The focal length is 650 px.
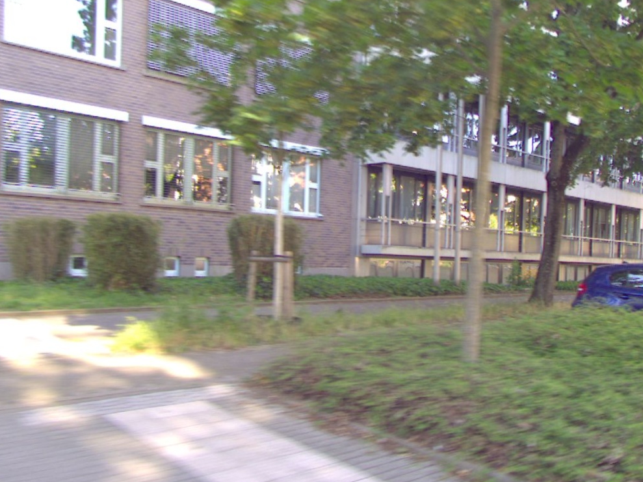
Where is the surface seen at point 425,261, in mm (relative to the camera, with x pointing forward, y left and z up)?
(26709, -4310, -824)

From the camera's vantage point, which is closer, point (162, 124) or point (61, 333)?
point (61, 333)

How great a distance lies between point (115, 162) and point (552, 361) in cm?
1454

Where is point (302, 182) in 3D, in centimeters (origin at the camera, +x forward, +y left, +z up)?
(2240, 65, 194)

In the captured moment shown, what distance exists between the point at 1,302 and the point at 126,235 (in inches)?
106

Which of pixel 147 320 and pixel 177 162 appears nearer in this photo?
pixel 147 320

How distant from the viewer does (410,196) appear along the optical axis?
2715cm

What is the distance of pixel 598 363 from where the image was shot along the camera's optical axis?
19.9 feet

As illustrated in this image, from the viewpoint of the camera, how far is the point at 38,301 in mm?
10999

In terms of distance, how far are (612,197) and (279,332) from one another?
3094cm

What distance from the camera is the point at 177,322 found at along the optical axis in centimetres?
841

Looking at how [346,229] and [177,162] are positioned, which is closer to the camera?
[177,162]

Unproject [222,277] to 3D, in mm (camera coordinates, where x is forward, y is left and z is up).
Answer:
(17549, 2689, -961)

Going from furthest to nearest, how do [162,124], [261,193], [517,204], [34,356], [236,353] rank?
1. [517,204]
2. [261,193]
3. [162,124]
4. [236,353]
5. [34,356]

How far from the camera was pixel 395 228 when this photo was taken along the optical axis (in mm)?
25693

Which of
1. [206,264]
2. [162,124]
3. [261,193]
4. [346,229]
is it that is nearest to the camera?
[162,124]

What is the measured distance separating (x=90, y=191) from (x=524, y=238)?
21813mm

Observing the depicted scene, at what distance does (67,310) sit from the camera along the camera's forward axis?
10.9m

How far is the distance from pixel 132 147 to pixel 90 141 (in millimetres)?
1140

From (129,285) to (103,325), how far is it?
3.12 meters

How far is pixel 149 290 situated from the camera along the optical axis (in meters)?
13.0

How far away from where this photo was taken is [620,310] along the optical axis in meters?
9.34

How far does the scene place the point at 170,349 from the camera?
7926 millimetres
